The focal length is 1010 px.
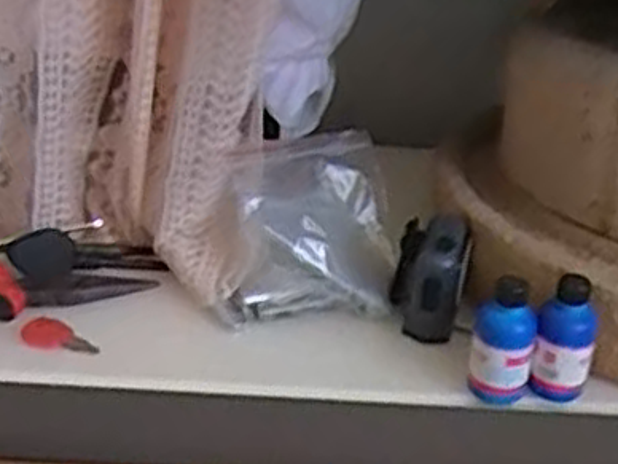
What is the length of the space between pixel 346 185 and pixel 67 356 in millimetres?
181

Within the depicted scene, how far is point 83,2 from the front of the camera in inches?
20.69

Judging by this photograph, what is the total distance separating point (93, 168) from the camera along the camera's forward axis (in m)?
0.59

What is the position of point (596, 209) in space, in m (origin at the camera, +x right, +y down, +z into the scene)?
(0.146, -0.011, 0.513)

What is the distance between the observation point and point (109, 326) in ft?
1.73

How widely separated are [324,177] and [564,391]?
17.5 centimetres

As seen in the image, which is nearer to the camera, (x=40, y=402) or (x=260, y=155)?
(x=40, y=402)

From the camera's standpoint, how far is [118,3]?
21.23 inches

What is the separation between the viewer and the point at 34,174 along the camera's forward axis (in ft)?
1.84

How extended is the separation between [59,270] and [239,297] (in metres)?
0.10

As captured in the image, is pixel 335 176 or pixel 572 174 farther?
pixel 335 176

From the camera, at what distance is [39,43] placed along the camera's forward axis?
523mm

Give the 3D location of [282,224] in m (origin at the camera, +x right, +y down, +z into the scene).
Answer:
(-0.014, -0.004, 0.530)

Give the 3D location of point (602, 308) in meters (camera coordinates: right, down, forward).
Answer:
(0.141, 0.037, 0.485)

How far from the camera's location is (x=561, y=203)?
0.53 m

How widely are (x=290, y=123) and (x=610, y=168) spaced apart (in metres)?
0.18

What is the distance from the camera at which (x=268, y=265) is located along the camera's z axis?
532 millimetres

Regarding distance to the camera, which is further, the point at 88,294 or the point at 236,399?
the point at 88,294

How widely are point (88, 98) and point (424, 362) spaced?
23.3cm

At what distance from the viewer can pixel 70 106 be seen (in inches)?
21.67

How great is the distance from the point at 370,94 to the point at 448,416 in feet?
1.28
